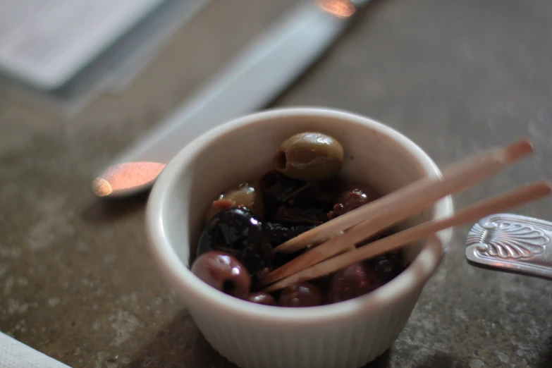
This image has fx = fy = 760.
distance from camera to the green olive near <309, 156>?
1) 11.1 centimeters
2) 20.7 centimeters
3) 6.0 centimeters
2
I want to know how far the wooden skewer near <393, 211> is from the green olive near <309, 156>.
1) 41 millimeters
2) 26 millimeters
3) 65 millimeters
1
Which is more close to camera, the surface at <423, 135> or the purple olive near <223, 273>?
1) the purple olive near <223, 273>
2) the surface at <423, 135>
1
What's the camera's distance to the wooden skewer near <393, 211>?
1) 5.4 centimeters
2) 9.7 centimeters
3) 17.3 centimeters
3
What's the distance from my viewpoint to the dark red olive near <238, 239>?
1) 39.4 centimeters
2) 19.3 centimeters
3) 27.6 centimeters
2
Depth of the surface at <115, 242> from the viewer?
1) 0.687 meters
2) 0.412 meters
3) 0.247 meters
3
